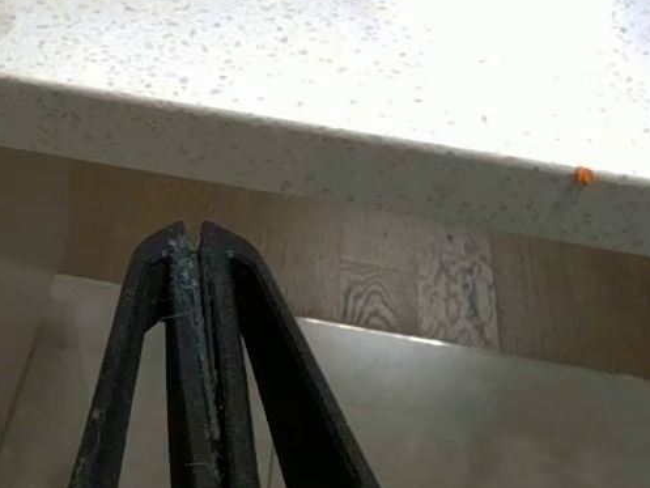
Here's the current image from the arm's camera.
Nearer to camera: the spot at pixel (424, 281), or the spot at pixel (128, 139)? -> The spot at pixel (128, 139).
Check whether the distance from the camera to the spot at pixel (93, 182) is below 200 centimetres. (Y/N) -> Y.
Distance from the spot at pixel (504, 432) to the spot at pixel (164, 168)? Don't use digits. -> One hundred nine centimetres.
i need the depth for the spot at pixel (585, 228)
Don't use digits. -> Thirty-six centimetres.
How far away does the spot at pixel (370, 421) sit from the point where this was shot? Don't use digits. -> One hundred twenty-nine centimetres.
